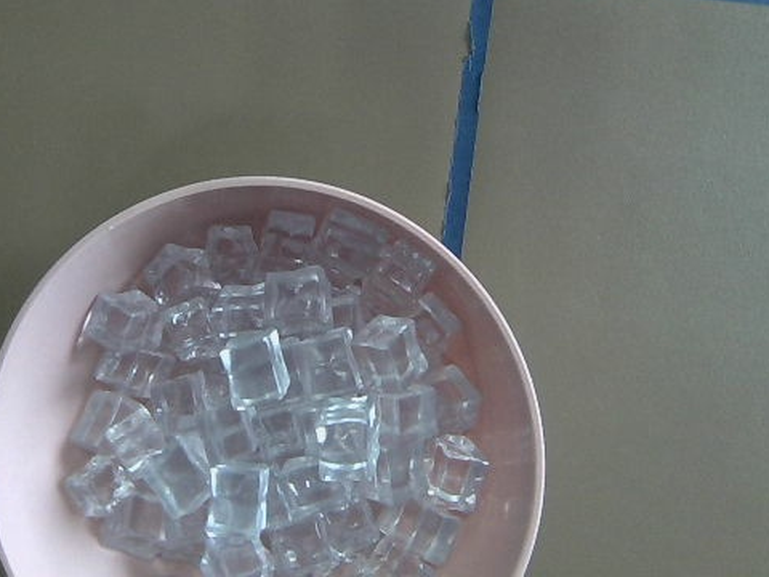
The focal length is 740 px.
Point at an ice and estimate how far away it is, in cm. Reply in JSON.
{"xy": [253, 361], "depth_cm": 28.7}
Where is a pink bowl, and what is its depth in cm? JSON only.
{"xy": [40, 385], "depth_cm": 29.5}
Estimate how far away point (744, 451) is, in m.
0.35
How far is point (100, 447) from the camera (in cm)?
31.1
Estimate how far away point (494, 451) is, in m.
0.30
